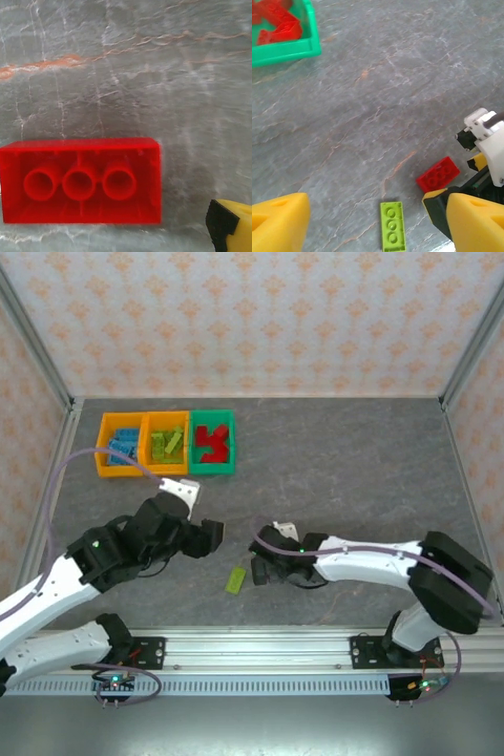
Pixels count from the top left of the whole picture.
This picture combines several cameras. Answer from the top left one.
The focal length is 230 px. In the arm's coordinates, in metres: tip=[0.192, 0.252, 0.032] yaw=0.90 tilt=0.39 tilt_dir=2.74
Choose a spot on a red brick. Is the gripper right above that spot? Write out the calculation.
Red brick: pixel (79, 180)
Spot straight below the gripper: (96, 210)
Error right in the picture ≈ -0.007 m
Error up in the picture ≈ 0.012 m
Picture right, in the arm's axes = (cos(yaw), sin(yaw)) = (cos(0.90), sin(0.90)) = (0.622, 0.783)
Picture up, in the arm's axes = (-sin(yaw), cos(yaw)) = (-0.783, 0.622)
Move = error right · picture right + error up · picture up = -0.007 · (0.622, 0.783) + 0.012 · (-0.783, 0.622) = (-0.014, 0.002) m
New position = tip + move = (0.192, 0.252) + (-0.014, 0.002) = (0.178, 0.254) m
Distance to move = √((-0.014)² + 0.002²) = 0.014 m
Lined up (within 0.02 m)? 0.014 < 0.02, so yes
